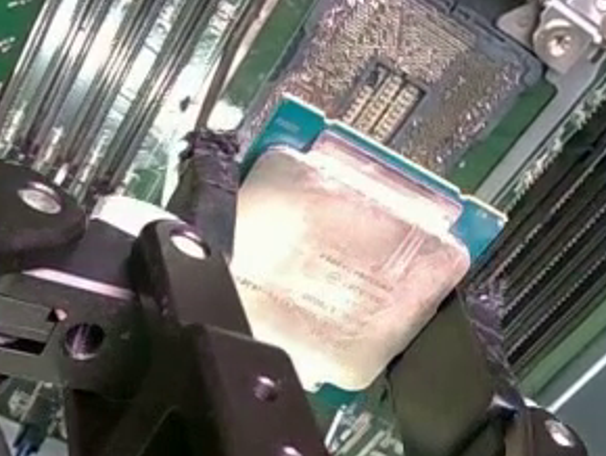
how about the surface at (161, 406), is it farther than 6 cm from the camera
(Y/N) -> Y.
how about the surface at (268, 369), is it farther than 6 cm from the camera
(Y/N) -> Y.
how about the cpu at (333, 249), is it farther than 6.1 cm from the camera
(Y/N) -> Y.
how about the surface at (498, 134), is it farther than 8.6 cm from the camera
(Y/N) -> Y.
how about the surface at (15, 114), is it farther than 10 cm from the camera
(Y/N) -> Y.
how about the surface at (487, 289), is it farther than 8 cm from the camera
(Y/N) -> Y.
